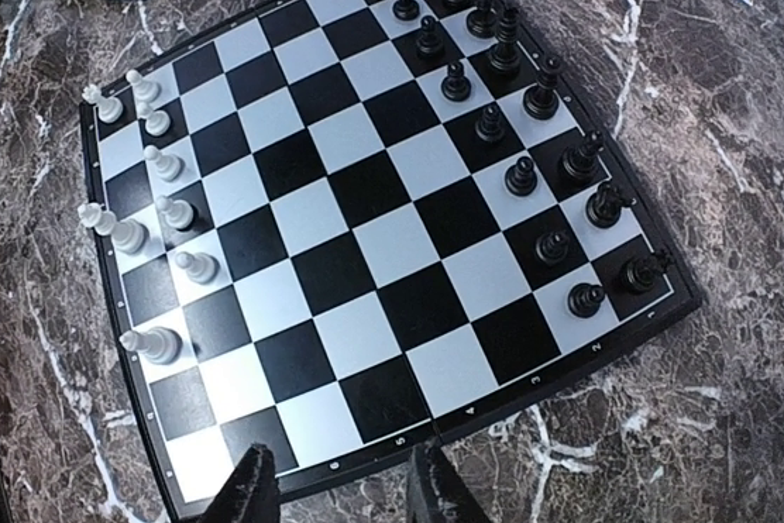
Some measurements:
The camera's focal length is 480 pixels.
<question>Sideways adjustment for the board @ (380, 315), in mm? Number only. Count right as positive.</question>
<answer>17</answer>
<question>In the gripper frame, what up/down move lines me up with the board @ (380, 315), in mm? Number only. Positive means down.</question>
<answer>44</answer>
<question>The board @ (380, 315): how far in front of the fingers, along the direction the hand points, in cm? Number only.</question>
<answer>11.4</answer>
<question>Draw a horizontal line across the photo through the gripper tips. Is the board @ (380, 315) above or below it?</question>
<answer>above</answer>
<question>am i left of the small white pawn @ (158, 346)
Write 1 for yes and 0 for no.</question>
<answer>0</answer>
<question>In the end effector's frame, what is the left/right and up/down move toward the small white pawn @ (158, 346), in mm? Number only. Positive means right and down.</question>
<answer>(-90, 63)</answer>
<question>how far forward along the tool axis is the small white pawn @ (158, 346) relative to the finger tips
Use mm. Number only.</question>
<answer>110</answer>
